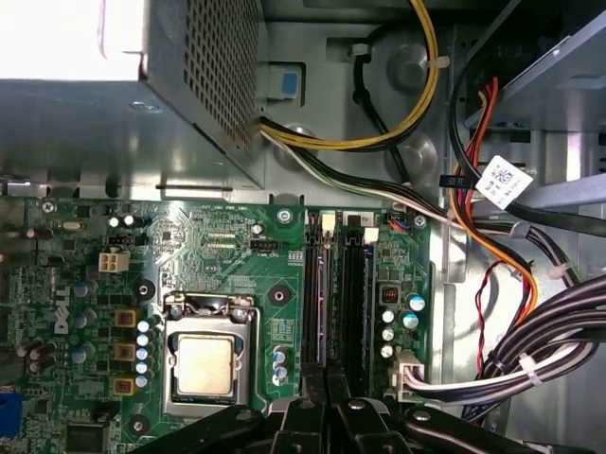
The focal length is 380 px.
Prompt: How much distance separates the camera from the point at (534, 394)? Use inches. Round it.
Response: 8 in

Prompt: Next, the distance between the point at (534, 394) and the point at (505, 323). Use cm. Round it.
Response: 5 cm

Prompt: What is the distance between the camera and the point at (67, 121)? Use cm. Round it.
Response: 9 cm

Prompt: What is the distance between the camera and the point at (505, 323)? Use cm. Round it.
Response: 21 cm

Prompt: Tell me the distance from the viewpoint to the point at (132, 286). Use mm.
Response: 206 mm

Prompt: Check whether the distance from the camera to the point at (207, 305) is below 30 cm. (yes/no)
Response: Yes

